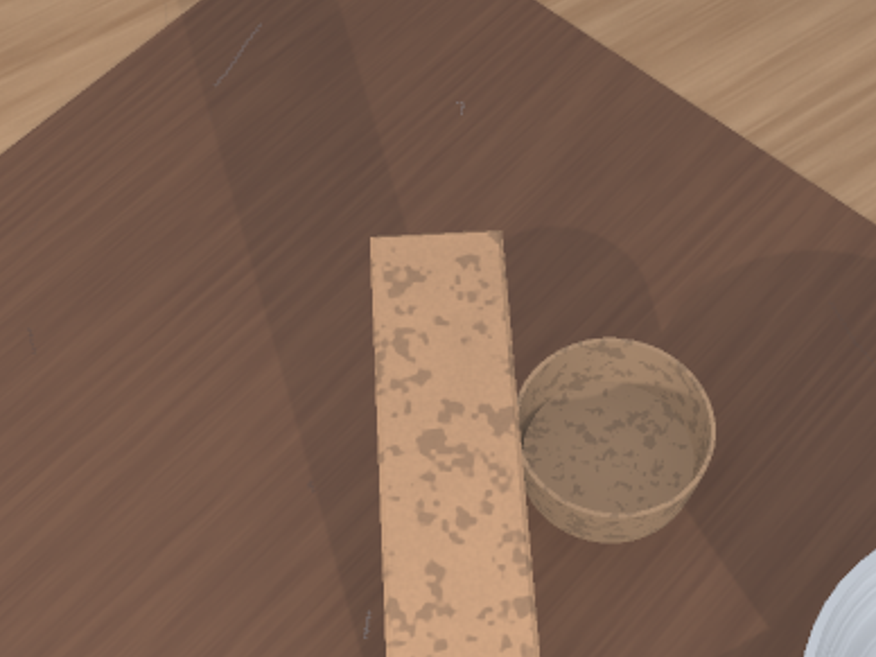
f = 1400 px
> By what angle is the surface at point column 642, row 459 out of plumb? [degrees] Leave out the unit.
90
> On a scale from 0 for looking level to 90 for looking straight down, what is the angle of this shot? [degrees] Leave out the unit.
59
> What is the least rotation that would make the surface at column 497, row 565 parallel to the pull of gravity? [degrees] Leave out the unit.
90
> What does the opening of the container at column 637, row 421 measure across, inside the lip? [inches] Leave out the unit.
1.7
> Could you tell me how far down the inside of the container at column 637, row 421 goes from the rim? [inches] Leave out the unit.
0.6
